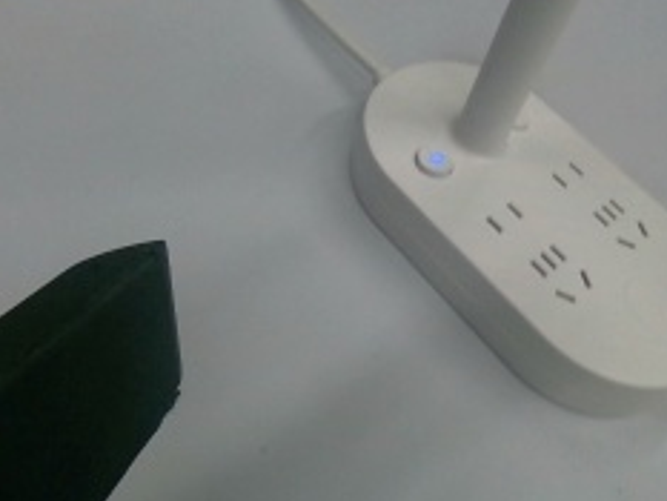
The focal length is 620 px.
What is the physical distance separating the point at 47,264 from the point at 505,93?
0.581 feet

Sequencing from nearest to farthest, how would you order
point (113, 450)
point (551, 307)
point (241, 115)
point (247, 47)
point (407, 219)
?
1. point (113, 450)
2. point (551, 307)
3. point (407, 219)
4. point (241, 115)
5. point (247, 47)

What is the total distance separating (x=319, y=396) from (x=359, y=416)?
0.051ft

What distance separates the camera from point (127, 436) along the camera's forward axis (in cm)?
8.0

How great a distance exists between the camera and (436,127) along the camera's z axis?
0.856 feet

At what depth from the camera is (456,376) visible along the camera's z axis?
0.231m

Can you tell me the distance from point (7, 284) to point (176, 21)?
0.516 ft

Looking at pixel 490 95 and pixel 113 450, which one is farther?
pixel 490 95

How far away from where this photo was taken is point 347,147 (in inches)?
11.32

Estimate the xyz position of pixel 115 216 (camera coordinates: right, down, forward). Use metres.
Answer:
(-0.081, -0.013, 0.249)

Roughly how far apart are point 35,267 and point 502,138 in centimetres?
18.0

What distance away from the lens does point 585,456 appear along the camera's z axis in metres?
0.221

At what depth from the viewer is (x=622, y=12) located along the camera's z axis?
15.73 inches

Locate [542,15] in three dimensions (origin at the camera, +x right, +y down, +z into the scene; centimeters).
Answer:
(7.1, -8.0, 19.9)

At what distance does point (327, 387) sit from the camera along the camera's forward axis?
22.2 centimetres

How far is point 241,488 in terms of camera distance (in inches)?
7.91

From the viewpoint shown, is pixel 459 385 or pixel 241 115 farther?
pixel 241 115

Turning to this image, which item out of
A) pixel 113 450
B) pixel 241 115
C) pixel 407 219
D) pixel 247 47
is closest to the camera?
pixel 113 450

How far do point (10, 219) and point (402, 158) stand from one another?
14.6cm

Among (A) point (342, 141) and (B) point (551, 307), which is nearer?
(B) point (551, 307)

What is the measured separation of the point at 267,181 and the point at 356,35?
117 millimetres

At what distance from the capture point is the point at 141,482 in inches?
7.80

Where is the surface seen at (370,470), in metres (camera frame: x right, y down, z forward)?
(0.013, 0.073, 0.209)
